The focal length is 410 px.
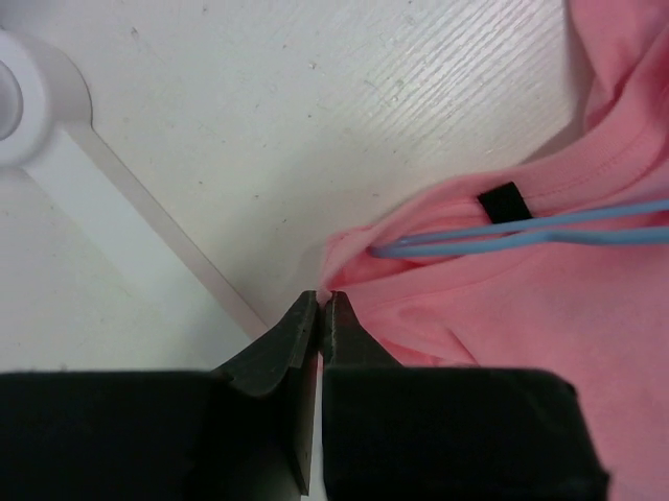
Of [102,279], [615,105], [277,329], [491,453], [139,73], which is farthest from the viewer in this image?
[102,279]

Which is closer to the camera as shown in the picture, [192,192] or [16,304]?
[192,192]

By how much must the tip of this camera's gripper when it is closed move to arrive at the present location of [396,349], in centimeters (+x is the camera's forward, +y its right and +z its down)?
(3.2, 3.2, 2.5)

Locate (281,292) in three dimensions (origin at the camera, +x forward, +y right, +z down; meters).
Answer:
(0.206, -0.028, 0.018)

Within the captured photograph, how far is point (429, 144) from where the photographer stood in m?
0.182

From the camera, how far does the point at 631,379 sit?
0.167 m

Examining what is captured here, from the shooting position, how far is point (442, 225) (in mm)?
178

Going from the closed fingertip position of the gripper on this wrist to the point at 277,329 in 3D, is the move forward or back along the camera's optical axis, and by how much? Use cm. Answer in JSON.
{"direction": "back", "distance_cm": 4.4}

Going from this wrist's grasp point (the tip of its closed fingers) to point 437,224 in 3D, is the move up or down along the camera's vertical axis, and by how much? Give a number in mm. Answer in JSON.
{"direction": "up", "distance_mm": 30}

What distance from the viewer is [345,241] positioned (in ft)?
0.616

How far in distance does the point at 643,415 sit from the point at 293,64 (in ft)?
0.703

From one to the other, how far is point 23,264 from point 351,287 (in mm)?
177

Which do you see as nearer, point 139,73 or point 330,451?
point 330,451

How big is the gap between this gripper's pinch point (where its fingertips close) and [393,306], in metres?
0.042

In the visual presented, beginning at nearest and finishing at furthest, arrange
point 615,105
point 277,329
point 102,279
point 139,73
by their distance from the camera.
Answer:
1. point 277,329
2. point 615,105
3. point 139,73
4. point 102,279

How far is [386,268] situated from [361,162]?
1.96 inches

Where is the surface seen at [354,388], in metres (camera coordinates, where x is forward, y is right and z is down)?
(0.034, 0.001, 0.011)

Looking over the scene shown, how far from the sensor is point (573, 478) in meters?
0.030

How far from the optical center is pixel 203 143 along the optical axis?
190 millimetres

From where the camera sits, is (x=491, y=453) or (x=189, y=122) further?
(x=189, y=122)

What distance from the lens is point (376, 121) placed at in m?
0.181

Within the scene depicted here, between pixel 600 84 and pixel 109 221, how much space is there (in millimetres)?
215

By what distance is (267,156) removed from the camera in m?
0.189

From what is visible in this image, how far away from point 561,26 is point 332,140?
4.13 inches

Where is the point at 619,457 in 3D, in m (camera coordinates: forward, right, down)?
(0.179, 0.125, 0.089)

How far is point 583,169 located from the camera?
0.522 feet

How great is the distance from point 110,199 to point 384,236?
123mm
